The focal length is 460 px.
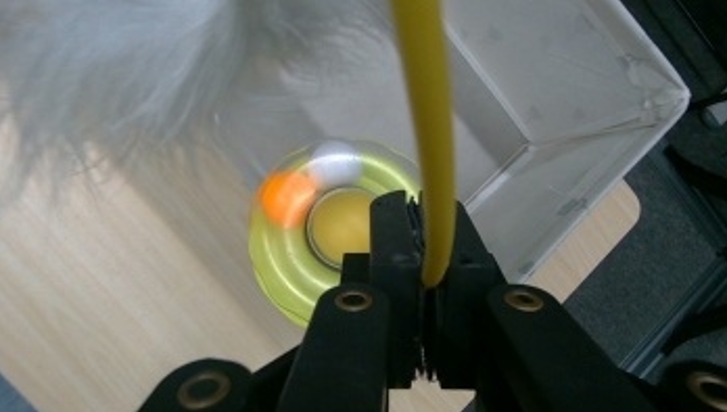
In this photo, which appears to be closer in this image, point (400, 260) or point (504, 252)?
point (400, 260)

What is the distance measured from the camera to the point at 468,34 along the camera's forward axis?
1.551 feet

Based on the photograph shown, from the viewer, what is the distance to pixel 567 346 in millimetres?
62

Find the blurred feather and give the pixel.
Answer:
[128,44]

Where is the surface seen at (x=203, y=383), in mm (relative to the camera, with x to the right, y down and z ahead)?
(-21, 23, 60)

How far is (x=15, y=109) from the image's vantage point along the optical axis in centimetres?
41.0

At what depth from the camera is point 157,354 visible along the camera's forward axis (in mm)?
422

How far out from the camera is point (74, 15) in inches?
15.76

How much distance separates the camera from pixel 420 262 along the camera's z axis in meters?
0.085

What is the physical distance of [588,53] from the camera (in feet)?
1.209

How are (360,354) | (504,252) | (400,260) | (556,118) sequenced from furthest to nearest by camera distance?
(556,118)
(504,252)
(400,260)
(360,354)

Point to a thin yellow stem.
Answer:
(416, 76)

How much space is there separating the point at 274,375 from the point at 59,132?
44.3 cm

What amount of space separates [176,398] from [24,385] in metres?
0.457

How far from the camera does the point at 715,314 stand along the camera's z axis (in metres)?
1.166

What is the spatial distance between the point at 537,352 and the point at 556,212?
28.9cm

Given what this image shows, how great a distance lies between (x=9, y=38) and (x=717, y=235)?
1.638 m

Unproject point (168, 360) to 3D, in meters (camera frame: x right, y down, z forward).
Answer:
(-0.180, 0.143, 0.423)

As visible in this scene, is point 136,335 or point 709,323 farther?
point 709,323
